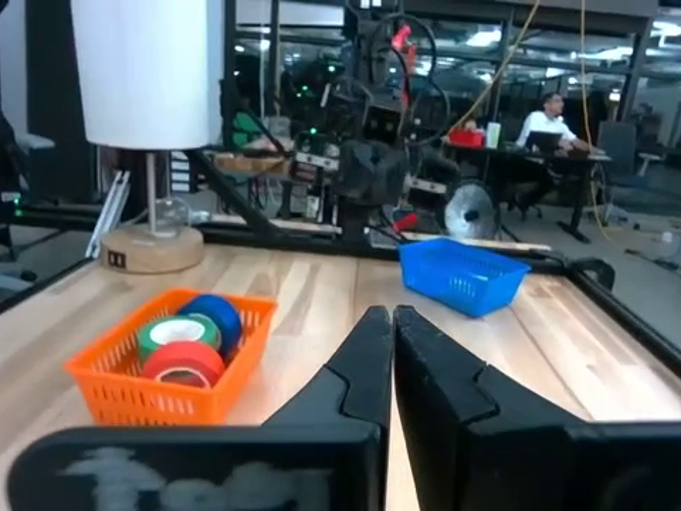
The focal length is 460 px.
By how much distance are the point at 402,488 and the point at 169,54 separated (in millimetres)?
521

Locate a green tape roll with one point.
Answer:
(179, 337)

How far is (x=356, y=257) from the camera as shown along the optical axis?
762mm

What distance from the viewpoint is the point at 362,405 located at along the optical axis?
0.207 ft

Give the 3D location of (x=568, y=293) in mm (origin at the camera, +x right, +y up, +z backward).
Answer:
(345, -57, -685)

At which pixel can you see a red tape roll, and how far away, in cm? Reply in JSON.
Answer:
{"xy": [183, 365], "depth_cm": 33.3}

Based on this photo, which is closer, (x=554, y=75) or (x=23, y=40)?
(x=23, y=40)

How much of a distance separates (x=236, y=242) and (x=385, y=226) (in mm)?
253

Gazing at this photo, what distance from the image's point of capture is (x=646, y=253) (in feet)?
12.589

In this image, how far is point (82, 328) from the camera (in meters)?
0.482

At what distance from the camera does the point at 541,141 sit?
13.642 ft

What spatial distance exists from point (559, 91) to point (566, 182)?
2.959 ft

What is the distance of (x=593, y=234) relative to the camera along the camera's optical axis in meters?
4.341

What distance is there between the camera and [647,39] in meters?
4.279

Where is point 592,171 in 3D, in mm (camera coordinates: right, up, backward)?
(2391, 800, -4271)

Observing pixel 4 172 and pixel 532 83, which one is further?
pixel 532 83

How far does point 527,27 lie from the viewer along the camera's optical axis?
4230 millimetres

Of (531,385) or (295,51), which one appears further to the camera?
(295,51)

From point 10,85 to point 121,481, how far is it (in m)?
4.624
